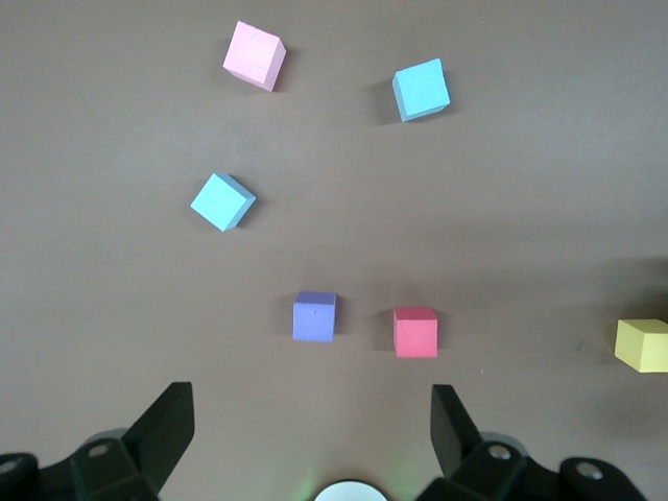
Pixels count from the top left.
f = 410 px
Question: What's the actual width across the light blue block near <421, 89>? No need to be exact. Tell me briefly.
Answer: Roughly 7 cm.

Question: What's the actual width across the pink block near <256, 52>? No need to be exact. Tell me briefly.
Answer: Roughly 7 cm.

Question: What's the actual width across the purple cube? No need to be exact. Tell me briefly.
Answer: Roughly 6 cm.

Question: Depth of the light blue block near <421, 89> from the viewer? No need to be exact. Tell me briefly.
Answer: I'd say 54 cm.

